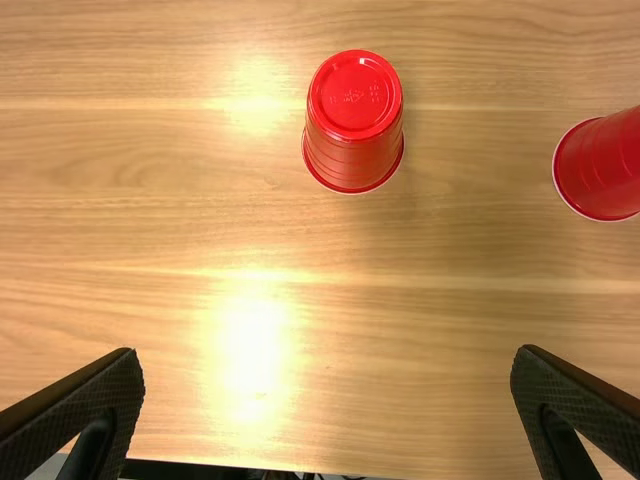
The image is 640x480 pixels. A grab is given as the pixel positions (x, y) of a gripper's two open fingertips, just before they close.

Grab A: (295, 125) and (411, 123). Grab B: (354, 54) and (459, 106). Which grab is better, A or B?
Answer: A

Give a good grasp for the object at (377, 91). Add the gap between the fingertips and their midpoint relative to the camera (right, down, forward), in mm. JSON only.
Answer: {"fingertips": [[294, 122], [410, 132]], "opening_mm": 85, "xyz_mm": [21, -81, 286]}

